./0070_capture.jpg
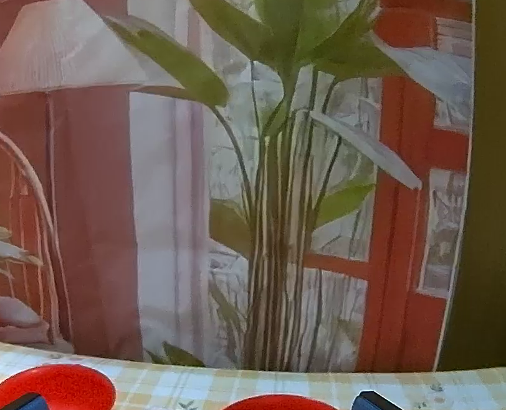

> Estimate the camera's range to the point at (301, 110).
Roughly 23.2 inches.
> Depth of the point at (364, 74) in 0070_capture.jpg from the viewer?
Roughly 22.6 inches.
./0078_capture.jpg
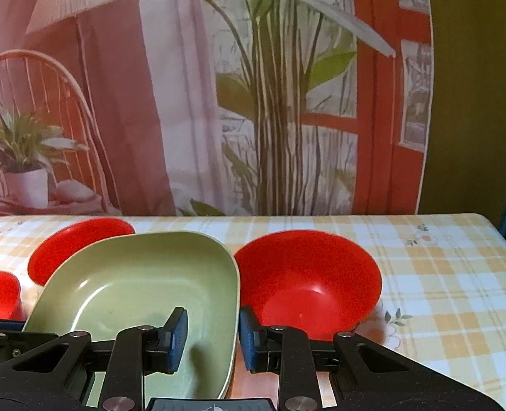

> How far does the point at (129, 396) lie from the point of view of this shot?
Roughly 2.1 inches.
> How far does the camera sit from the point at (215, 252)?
Roughly 6.7 inches.
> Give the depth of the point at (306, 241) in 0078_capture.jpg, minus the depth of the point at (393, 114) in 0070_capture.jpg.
-10.9 inches.
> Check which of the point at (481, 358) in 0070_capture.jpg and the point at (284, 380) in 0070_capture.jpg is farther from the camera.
The point at (481, 358) in 0070_capture.jpg.
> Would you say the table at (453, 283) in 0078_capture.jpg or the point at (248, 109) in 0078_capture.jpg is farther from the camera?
The point at (248, 109) in 0078_capture.jpg.
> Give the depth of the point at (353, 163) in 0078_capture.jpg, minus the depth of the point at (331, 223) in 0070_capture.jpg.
-4.9 inches.
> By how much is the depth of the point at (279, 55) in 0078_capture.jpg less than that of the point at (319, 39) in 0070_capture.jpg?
5.5 inches.
